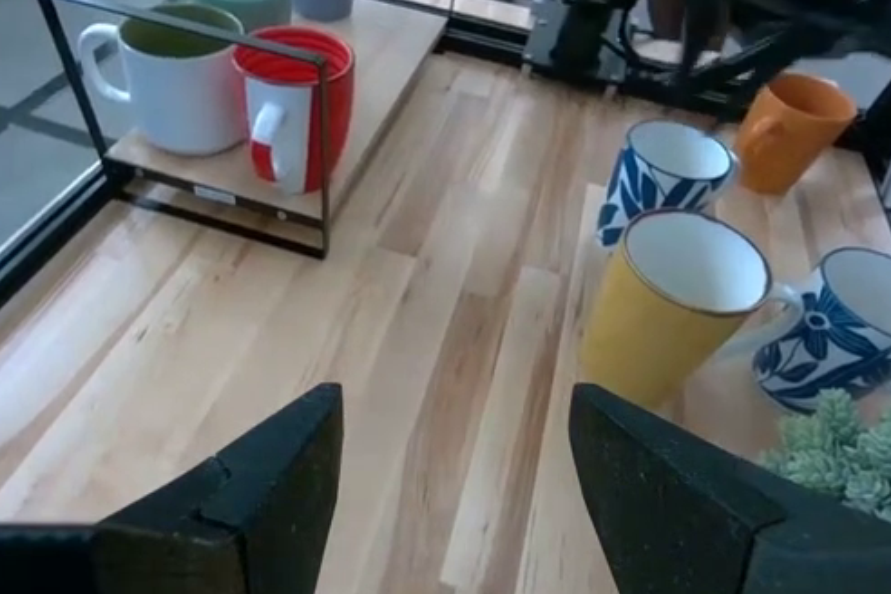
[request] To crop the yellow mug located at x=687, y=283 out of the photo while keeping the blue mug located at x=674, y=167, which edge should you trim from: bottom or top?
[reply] Bottom
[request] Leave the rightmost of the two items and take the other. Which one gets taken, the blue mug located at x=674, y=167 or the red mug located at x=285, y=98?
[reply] The red mug
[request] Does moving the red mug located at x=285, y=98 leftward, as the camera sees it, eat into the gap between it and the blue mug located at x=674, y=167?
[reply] No
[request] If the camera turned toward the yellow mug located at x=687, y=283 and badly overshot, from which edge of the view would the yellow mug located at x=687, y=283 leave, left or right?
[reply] Left
